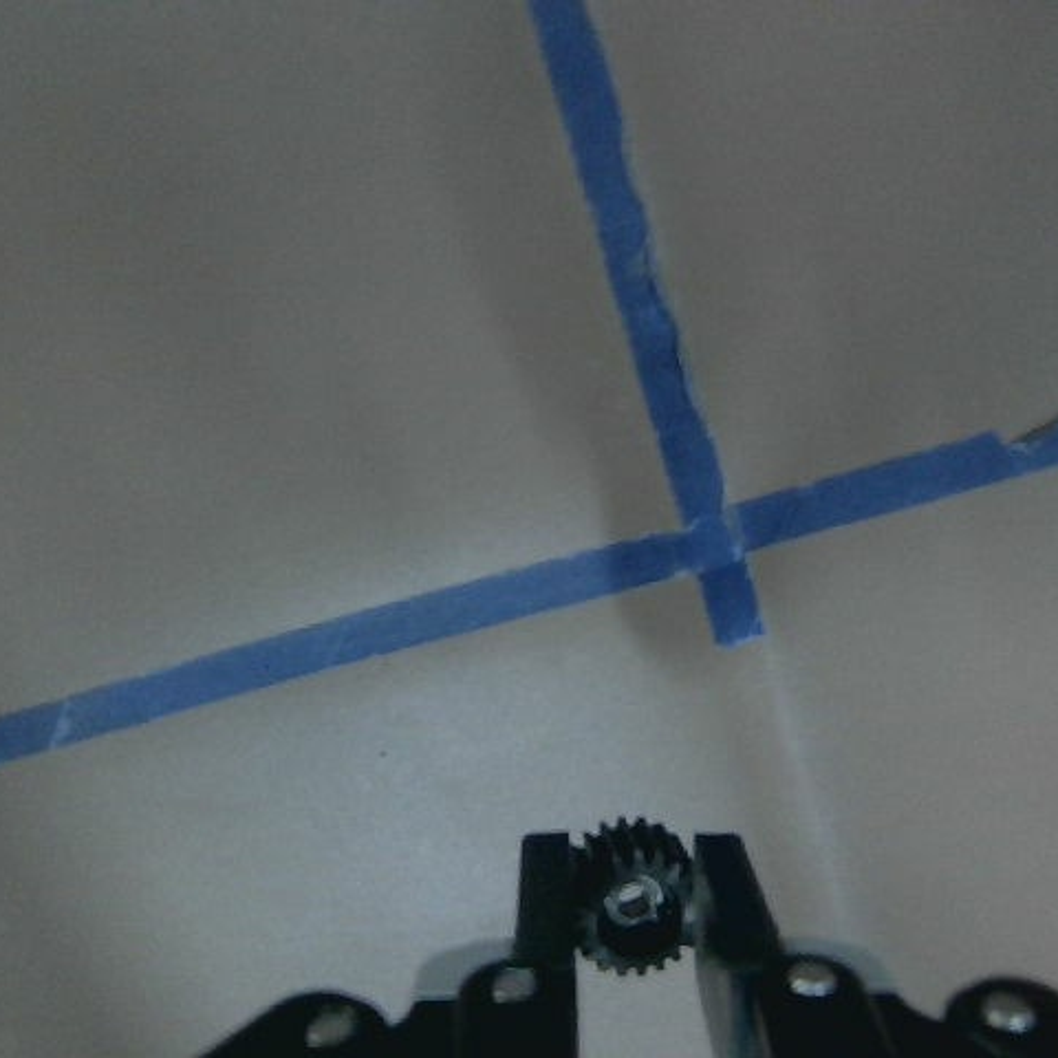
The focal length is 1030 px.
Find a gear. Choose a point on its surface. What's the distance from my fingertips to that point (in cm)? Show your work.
Where the fingertips would meet: pixel (630, 898), depth ≈ 16.0 cm
Gear: pixel (631, 865), depth ≈ 15.7 cm
Ahead = object depth - fingertip depth = 15.7 - 16.0 = -0.3 cm
Right of the fingertips ≈ 0.0 cm
Down from the fingertips ≈ -0.6 cm
Straight-line distance = sqrt(ahead^2 + right^2 + down^2) = sqrt((-0.3)^2 + 0.0^2 + (-0.6)^2) = 0.7 cm
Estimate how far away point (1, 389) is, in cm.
19.4
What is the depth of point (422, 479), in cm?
19.5
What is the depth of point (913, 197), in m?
0.18
